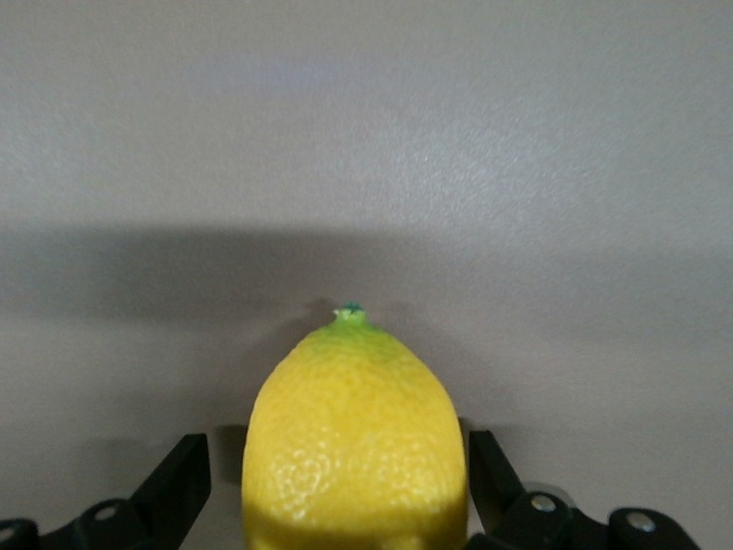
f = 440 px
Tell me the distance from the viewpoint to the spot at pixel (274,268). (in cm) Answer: Looks like 14.0 cm.
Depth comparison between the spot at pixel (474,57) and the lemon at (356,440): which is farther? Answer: Looks like the spot at pixel (474,57).
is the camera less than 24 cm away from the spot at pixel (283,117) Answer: yes
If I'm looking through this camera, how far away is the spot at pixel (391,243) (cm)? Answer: I'd say 14.1 cm.
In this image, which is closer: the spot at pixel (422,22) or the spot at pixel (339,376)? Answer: Should be the spot at pixel (339,376).
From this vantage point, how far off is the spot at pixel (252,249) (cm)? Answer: 13.9 cm from the camera.
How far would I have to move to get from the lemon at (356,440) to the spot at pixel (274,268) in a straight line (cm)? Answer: Around 6.3 cm.
